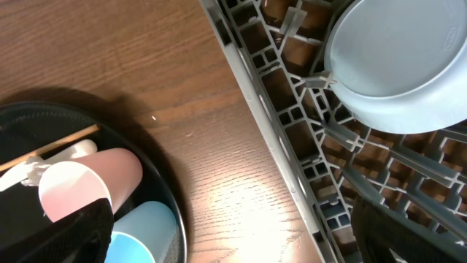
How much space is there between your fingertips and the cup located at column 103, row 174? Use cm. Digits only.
17.5
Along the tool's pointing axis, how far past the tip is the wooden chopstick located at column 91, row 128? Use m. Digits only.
0.191
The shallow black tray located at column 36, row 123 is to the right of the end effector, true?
no
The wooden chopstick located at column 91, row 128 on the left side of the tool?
yes
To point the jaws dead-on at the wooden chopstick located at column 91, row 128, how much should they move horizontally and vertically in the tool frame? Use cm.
17.3 left and 4.8 down
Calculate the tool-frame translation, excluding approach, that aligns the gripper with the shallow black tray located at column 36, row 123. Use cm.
25.6 left and 4.8 down
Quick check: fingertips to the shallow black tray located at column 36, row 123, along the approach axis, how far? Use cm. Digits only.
21.0
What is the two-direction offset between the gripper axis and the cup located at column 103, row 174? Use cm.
12.1 left and 5.9 down
